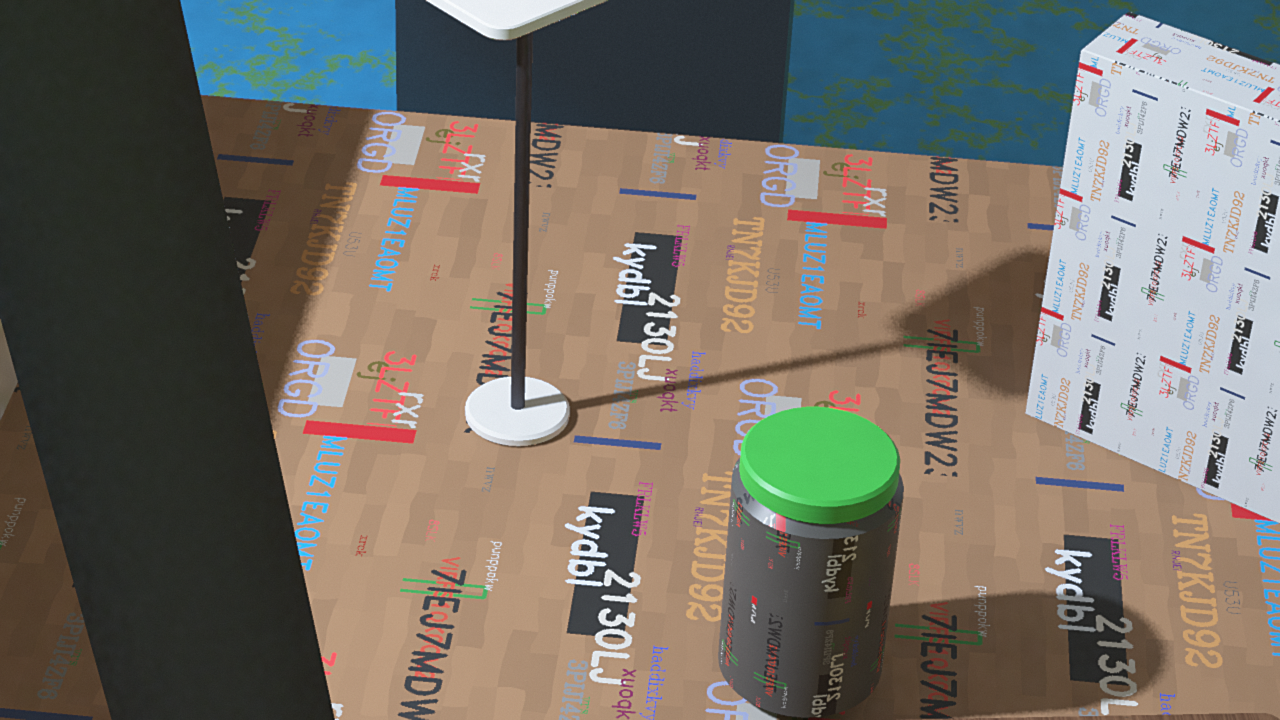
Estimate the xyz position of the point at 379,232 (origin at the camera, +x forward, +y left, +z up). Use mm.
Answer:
(1844, 170, 83)

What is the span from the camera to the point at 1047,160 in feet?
10.549

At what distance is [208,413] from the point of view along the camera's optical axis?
0.908 metres

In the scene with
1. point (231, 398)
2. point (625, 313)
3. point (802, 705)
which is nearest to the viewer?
point (231, 398)

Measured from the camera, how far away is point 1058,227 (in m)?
1.631

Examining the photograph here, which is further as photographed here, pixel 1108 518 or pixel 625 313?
pixel 625 313

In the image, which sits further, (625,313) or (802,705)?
(625,313)

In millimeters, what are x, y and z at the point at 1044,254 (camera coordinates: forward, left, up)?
(1855, -266, 69)

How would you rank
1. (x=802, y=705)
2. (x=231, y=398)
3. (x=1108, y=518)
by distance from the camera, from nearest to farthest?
(x=231, y=398)
(x=802, y=705)
(x=1108, y=518)

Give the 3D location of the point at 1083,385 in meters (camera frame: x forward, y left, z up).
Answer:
(1.676, -0.264, -0.015)

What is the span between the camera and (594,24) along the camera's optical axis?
2639 mm

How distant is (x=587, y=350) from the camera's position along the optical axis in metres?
1.748

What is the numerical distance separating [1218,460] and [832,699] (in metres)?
0.313

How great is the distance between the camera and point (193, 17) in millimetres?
3398

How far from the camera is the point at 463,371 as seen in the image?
1725 millimetres

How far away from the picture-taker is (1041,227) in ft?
6.172

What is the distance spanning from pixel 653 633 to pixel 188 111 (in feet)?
2.387

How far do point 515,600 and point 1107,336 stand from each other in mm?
383

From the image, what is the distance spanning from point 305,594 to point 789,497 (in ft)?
1.504

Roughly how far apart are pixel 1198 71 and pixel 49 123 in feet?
2.844

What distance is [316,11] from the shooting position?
3422 millimetres

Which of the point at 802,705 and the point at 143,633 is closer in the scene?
the point at 143,633

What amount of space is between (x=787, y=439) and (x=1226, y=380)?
0.314 metres
